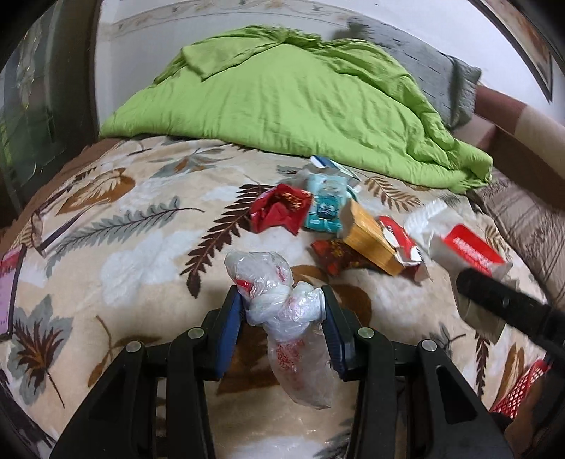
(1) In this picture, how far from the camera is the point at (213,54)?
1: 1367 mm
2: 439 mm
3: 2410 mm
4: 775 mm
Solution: 2
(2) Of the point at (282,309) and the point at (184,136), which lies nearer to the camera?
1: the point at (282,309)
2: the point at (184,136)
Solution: 1
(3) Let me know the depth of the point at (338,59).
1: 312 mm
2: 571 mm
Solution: 2
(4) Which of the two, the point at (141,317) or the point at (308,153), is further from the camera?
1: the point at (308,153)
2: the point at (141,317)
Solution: 1
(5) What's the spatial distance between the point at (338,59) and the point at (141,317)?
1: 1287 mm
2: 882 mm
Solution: 2
